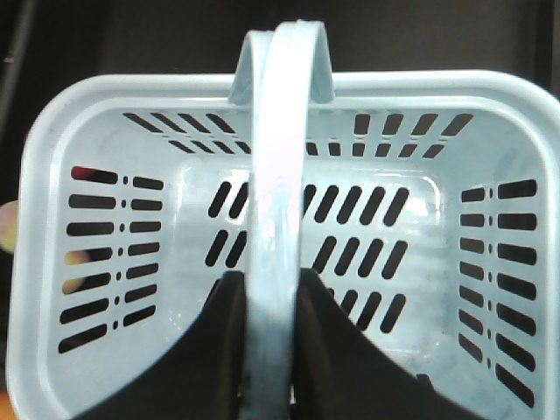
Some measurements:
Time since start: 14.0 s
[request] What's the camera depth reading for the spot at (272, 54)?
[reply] roughly 107 mm
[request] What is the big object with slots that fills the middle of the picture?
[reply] A plastic basket
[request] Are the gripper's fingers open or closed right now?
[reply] Partly open, fingers apart
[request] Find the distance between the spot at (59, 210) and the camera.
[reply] roughly 249 mm
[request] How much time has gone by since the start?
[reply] 14.0 seconds have gone by since the start.
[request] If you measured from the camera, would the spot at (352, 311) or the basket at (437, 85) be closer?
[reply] the basket at (437, 85)
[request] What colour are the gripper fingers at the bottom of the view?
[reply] Dark, nearly black
